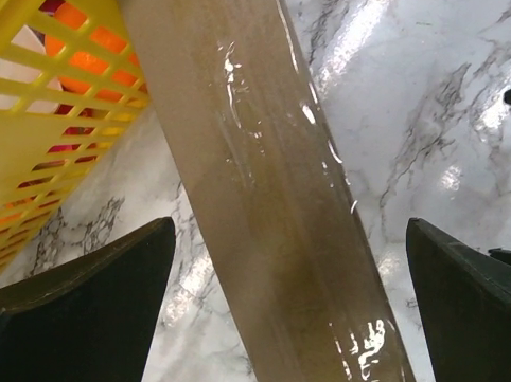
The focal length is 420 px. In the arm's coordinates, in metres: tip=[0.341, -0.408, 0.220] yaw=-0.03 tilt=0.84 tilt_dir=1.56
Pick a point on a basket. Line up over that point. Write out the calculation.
Basket: pixel (6, 128)
Spot straight below the gripper: (290, 222)
Gap right in the picture ≈ -0.129 m
Gap up in the picture ≈ 0.039 m
Picture right, in the arm's axes = (cos(yaw), sin(yaw)) = (cos(-0.03), sin(-0.03)) = (1.000, -0.030)
Picture up, in the arm's axes = (-sin(yaw), cos(yaw)) = (0.030, 1.000)
Move = gap right × picture right + gap up × picture up = -0.129 × (1.000, -0.030) + 0.039 × (0.030, 1.000) = (-0.128, 0.043) m
Goal = tip + move = (0.341, -0.408) + (-0.128, 0.043) = (0.213, -0.365) m
Length of the move = √((-0.128)² + 0.043²) = 0.135 m
Already lined up (within 0.02 m)? 0.135 ≥ 0.02, so no
